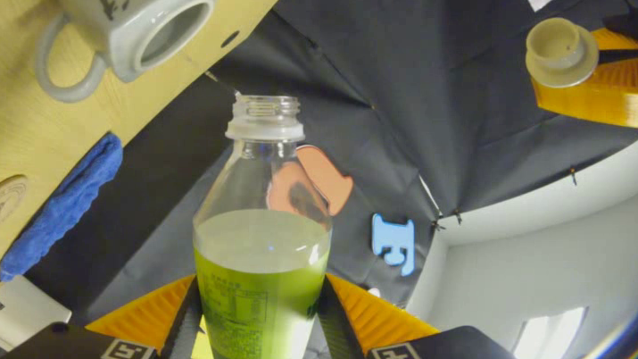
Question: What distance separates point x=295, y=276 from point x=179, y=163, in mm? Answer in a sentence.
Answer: distance from point x=295, y=276 to point x=179, y=163 is roughly 625 mm

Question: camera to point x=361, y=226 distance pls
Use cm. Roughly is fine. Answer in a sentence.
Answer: Seen from the camera, point x=361, y=226 lies at a depth of 111 cm.

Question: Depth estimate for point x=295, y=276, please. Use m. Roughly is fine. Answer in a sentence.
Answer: The depth of point x=295, y=276 is 0.11 m.

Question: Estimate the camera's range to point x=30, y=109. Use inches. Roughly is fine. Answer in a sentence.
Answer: In this image, the depth of point x=30, y=109 is roughly 5 in.

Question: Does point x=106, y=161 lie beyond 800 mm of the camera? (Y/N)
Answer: N

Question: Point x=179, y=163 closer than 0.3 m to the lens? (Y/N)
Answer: N

